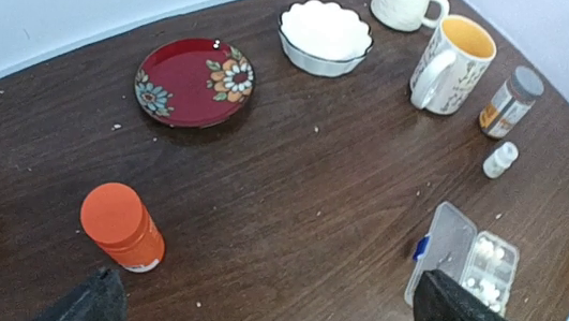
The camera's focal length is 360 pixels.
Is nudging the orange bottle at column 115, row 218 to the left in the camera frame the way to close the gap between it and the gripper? No
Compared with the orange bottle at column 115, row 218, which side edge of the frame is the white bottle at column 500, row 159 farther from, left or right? Left
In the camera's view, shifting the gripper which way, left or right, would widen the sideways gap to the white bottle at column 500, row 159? Left
